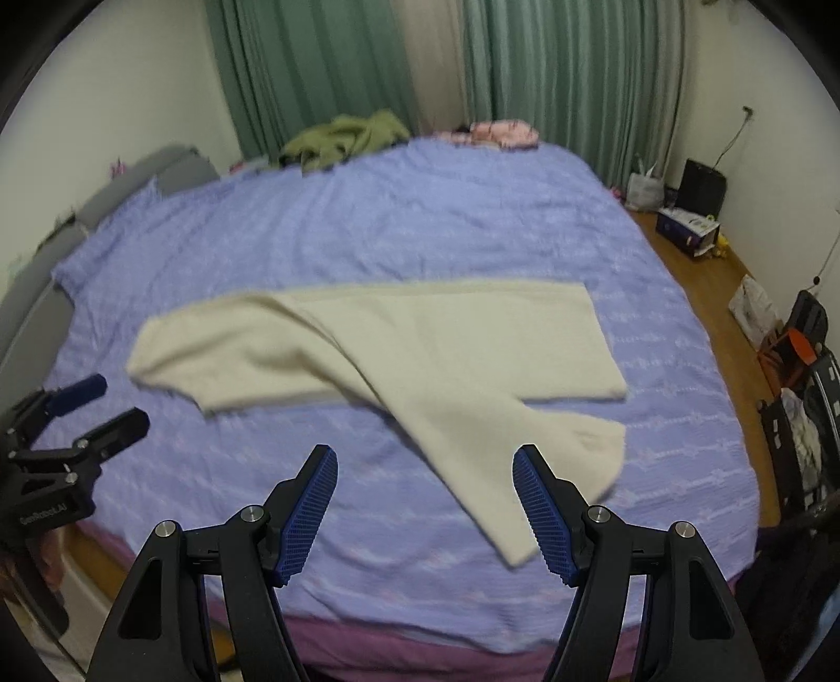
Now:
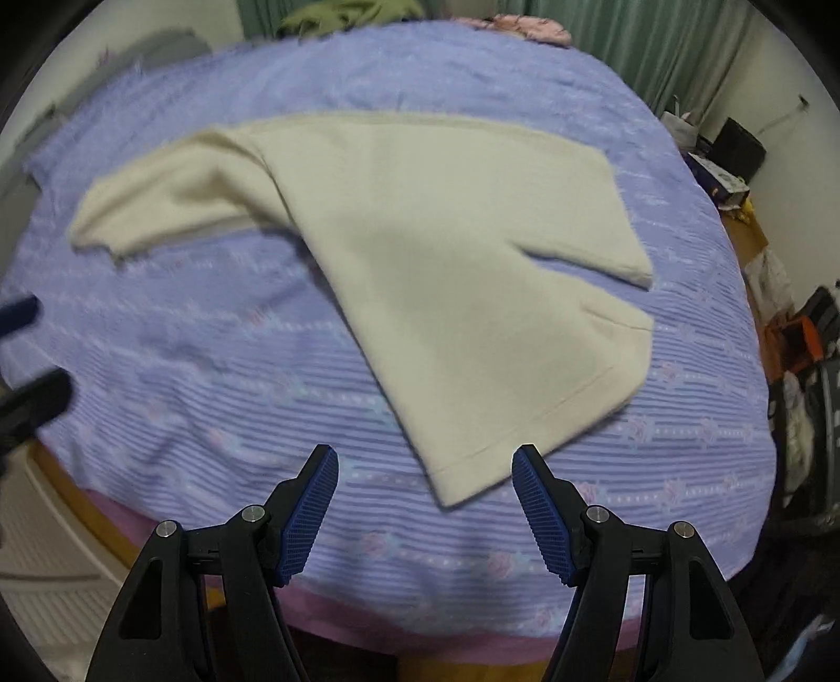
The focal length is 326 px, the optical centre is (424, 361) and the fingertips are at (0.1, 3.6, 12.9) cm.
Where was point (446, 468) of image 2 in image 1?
[509, 547]
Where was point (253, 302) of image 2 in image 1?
[361, 460]
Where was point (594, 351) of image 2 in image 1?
[585, 463]
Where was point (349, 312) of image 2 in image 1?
[435, 463]
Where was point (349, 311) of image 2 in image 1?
[435, 463]
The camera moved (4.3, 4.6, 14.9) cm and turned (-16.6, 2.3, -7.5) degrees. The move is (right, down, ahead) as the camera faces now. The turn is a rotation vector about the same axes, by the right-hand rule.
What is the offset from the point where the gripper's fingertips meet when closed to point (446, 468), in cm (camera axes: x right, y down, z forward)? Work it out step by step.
In image 1: (509, 547)
Lens distortion: too large to triangulate
Estimated depth ≈ 19.6 cm
Right of the camera ≈ 1.4 cm
Down from the camera ≈ 6.7 cm
Offset = (right, down, depth) - fingertips = (1.4, 6.7, 19.6) - (0.1, 3.6, 12.9) = (1.3, 3.1, 6.7) cm
Between the fingers? no
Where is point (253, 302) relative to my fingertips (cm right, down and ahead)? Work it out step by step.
In image 1: (361, 460)
Lens distortion: too large to triangulate
Estimated depth ≈ 24.0 cm
Right of the camera ≈ -14.1 cm
Down from the camera ≈ -4.9 cm
Offset = (right, down, depth) - fingertips = (-14.1, -4.9, 24.0) - (0.1, 3.6, 12.9) = (-14.2, -8.5, 11.1) cm
Between the fingers? no
